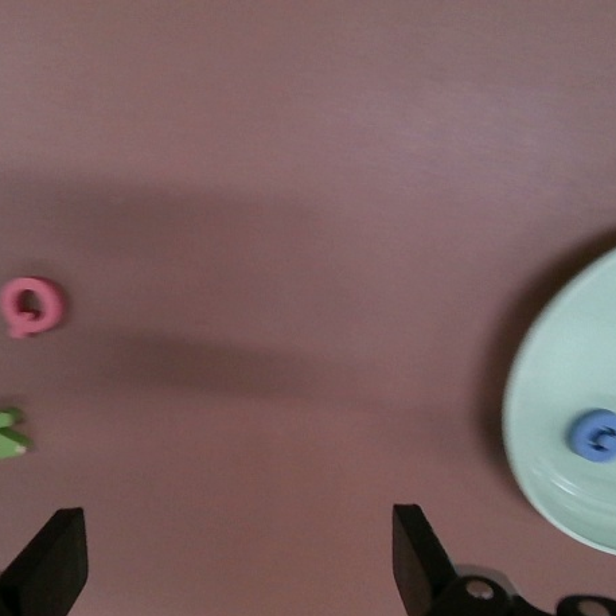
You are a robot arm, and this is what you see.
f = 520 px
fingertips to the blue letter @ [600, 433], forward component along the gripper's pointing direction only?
about 13.1 cm

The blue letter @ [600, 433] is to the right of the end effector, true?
yes

